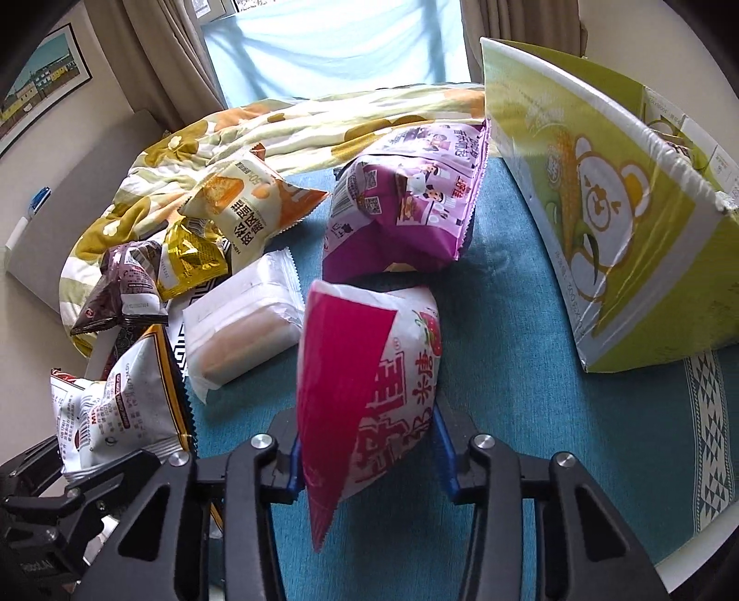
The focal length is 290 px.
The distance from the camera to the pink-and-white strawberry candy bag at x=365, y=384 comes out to 72 mm.
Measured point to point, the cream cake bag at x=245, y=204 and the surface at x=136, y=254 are 125 mm apart.
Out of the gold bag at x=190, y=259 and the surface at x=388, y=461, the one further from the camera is the gold bag at x=190, y=259.
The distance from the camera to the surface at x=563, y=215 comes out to 128 mm.
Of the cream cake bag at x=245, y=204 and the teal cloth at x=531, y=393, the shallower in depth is the teal cloth.
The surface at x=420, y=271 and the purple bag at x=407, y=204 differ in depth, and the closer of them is the purple bag at x=407, y=204.
